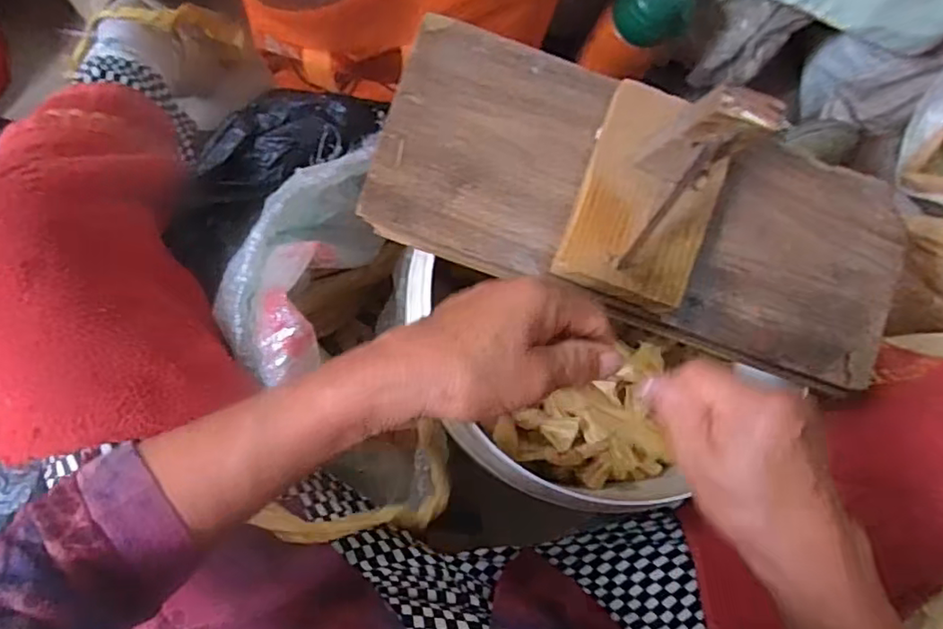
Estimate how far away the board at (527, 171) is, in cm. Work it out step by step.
Endpoints: (387, 118), (894, 296)
Physical span: about 33.7 cm
Apparent span = sqrt((894 - 387)^2 + (296 - 118)^2) = 537 px
Focal length: about 600 px
Distance from the camera = focal length * physical span / apparent span = 600 * 33.7 / 537 = 37.7 cm
